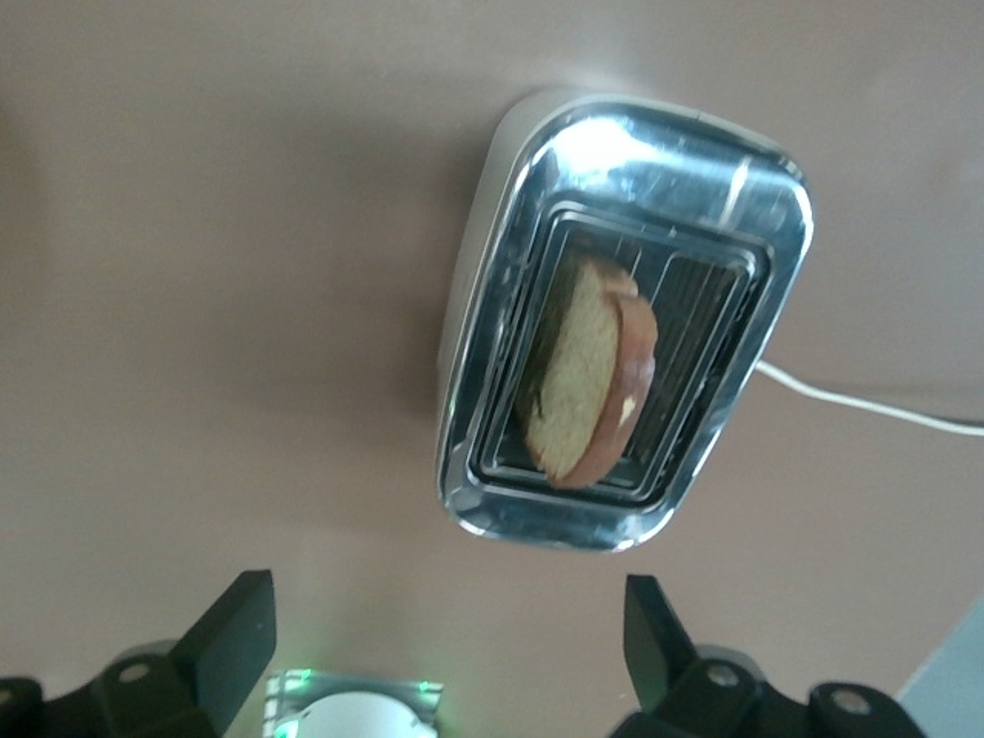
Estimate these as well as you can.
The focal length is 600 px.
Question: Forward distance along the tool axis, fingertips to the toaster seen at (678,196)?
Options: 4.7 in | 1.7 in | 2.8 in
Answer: 4.7 in

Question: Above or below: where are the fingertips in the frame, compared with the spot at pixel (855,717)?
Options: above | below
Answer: above

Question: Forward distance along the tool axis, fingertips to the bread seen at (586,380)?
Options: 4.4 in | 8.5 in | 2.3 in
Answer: 4.4 in

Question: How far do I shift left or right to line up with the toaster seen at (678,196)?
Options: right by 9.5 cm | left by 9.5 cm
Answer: right by 9.5 cm

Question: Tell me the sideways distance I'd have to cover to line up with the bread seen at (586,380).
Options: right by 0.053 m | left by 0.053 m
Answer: right by 0.053 m

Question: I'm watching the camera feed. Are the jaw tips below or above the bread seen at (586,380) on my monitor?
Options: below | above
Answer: below

